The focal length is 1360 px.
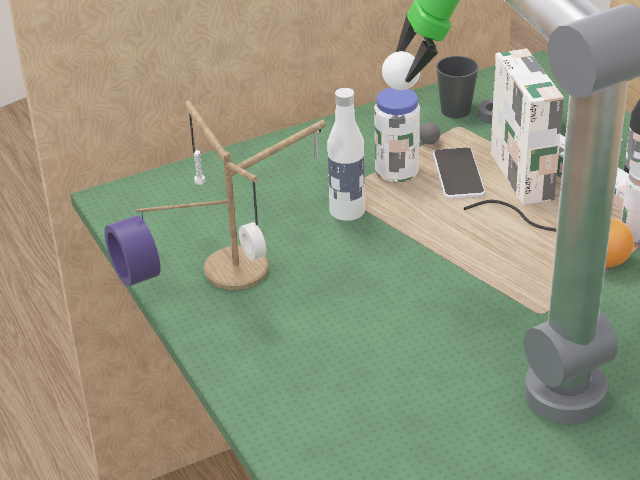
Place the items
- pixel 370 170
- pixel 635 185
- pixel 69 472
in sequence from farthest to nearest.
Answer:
pixel 69 472 → pixel 370 170 → pixel 635 185

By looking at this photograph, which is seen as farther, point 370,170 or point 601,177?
point 370,170

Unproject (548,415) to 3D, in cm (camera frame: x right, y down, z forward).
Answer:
(31.7, 24.3, 188.1)

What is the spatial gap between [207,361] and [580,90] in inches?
28.83

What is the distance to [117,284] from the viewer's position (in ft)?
8.87

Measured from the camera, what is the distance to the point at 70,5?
232.8 centimetres

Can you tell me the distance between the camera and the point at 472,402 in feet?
6.31

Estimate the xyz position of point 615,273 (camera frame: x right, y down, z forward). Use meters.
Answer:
(0.467, 0.053, 2.146)

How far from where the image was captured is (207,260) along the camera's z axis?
7.160 feet

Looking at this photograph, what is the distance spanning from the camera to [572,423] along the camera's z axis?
1878 mm

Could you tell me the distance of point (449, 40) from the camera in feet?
9.09

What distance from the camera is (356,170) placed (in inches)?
87.52

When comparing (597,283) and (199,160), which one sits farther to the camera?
(199,160)

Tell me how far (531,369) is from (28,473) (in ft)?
5.05

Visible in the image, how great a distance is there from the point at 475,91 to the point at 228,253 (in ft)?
2.22

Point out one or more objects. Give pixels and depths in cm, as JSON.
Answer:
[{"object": "phone", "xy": [458, 173], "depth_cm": 236.5}]

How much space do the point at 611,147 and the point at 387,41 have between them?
111.9 cm

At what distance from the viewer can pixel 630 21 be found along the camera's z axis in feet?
5.12
